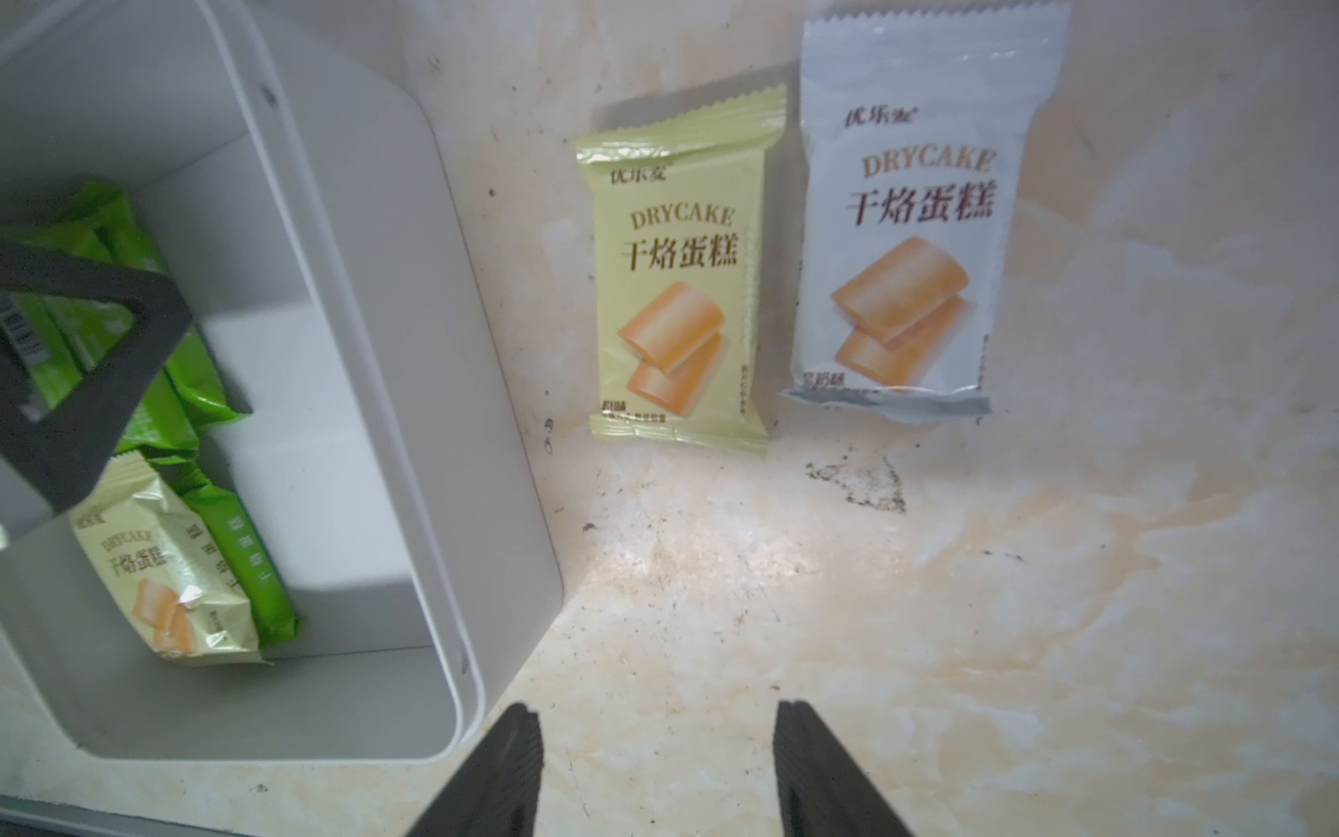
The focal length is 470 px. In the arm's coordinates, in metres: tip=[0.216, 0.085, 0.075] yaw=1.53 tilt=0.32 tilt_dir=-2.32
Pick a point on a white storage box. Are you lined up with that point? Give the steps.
White storage box: at (272, 155)
Going straight down, the gripper lands at: (711, 546)
Error right in the image ≈ -0.077 m
Error up in the image ≈ 0.099 m
Image right, in the arm's axes = (cos(yaw), sin(yaw)) = (cos(1.53), sin(1.53)) = (0.041, 0.999)
Image up, in the arm's axes = (-sin(yaw), cos(yaw)) = (-0.999, 0.041)
Move = error right × image right + error up × image up = -0.077 × (0.041, 0.999) + 0.099 × (-0.999, 0.041) = (-0.102, -0.073) m
New position = tip + move = (0.216, 0.085) + (-0.102, -0.073) = (0.114, 0.012) m
Distance to move = √((-0.102)² + (-0.073)²) = 0.125 m
Lined up (within 0.02 m)? 0.125 ≥ 0.02, so no
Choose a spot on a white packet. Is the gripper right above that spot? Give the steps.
White packet: at (923, 91)
Going straight down, the gripper lands at: (711, 546)
Error right in the image ≈ 0.046 m
Error up in the image ≈ 0.117 m
Image right, in the arm's axes = (cos(yaw), sin(yaw)) = (cos(1.53), sin(1.53)) = (0.041, 0.999)
Image up, in the arm's axes = (-sin(yaw), cos(yaw)) = (-0.999, 0.041)
Move = error right × image right + error up × image up = 0.046 × (0.041, 0.999) + 0.117 × (-0.999, 0.041) = (-0.115, 0.051) m
New position = tip + move = (0.216, 0.085) + (-0.115, 0.051) = (0.101, 0.136) m
Distance to move = √((-0.115)² + 0.051²) = 0.126 m
Lined up (within 0.02 m)? 0.126 ≥ 0.02, so no
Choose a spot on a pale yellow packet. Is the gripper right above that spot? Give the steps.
Pale yellow packet: at (160, 565)
Going straight down, the gripper lands at: (711, 546)
Error right in the image ≈ -0.194 m
Error up in the image ≈ -0.012 m
Image right, in the arm's axes = (cos(yaw), sin(yaw)) = (cos(1.53), sin(1.53)) = (0.041, 0.999)
Image up, in the arm's axes = (-sin(yaw), cos(yaw)) = (-0.999, 0.041)
Move = error right × image right + error up × image up = -0.194 × (0.041, 0.999) + (-0.012) × (-0.999, 0.041) = (0.004, -0.194) m
New position = tip + move = (0.216, 0.085) + (0.004, -0.194) = (0.220, -0.109) m
Distance to move = √(0.004² + (-0.194)²) = 0.194 m
Lined up (within 0.02 m)? 0.194 ≥ 0.02, so no
